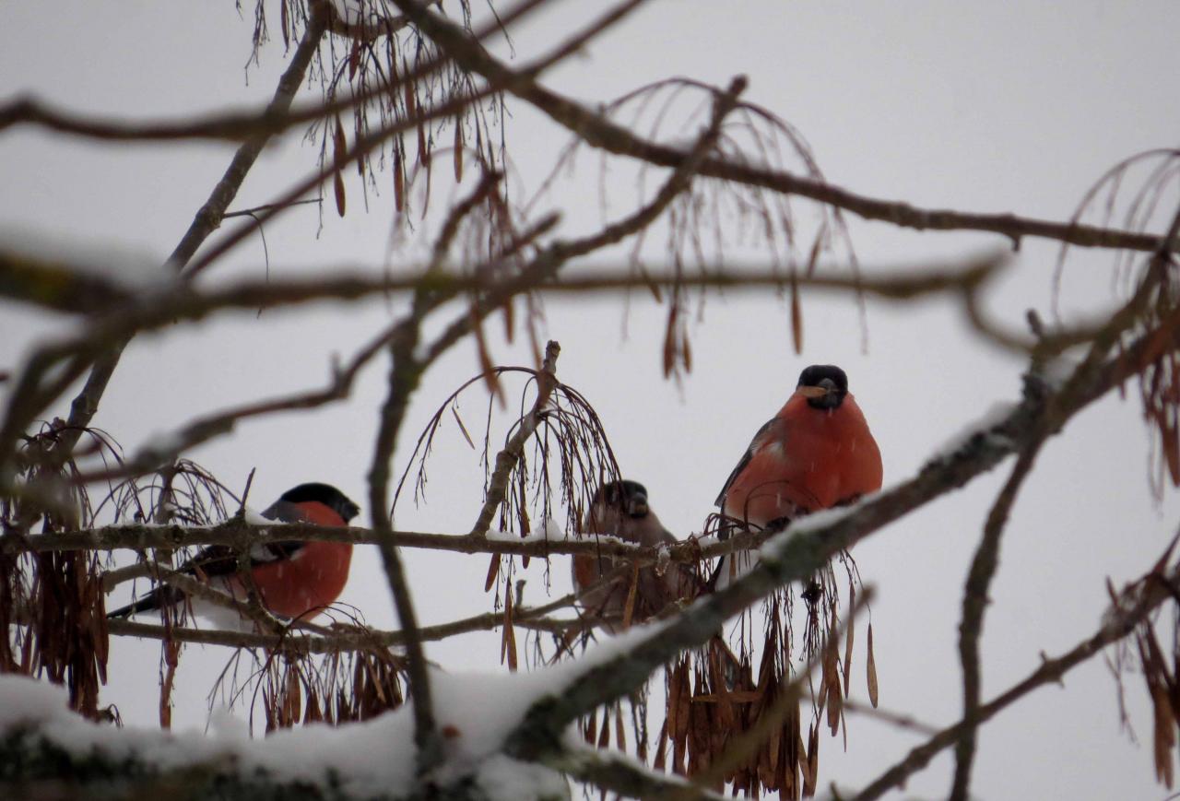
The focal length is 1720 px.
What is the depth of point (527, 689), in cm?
61.1
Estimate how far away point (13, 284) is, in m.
0.510
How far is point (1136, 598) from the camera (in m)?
0.644
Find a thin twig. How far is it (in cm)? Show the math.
Pixel: (518, 441)
Edges: (478, 535), (559, 345)
Size in pixels = sqrt((559 - 478)^2 + (535 - 345)^2) = 207 px
Physical size: about 11.0 cm
Depth = focal length * physical size / size in pixels = 1720 * 11.0 / 207 = 91.4 cm
